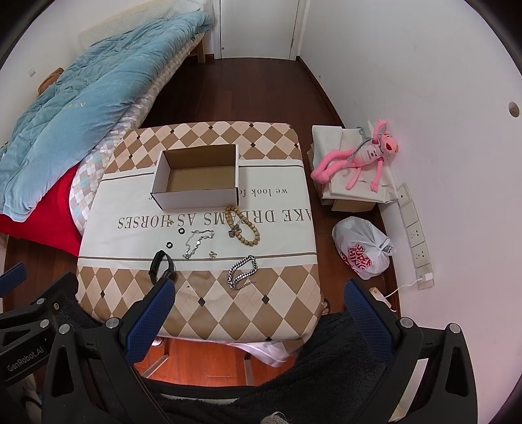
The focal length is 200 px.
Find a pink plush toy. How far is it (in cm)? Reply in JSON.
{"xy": [383, 146], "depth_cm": 68.5}
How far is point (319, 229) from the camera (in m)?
0.921
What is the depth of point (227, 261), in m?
0.384
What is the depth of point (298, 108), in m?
1.310
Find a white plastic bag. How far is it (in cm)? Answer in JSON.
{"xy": [365, 248], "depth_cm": 70.2}
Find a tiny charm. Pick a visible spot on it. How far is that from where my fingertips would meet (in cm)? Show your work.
Where the fingertips would meet: pixel (260, 277), depth ≈ 12.9 cm
Tiny charm: pixel (234, 228), depth ≈ 40.4 cm
Forward = object depth − fingertip depth = 40.4 − 12.9 = 27.5 cm
Right of the fingertips ≈ -5.0 cm
Down from the fingertips ≈ -2.2 cm
Straight-line distance = √(forward² + right² + down²) = √(27.5² + (-5.0)² + (-2.2)²) = 28.0 cm
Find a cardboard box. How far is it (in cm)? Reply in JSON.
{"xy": [202, 175], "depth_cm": 46.0}
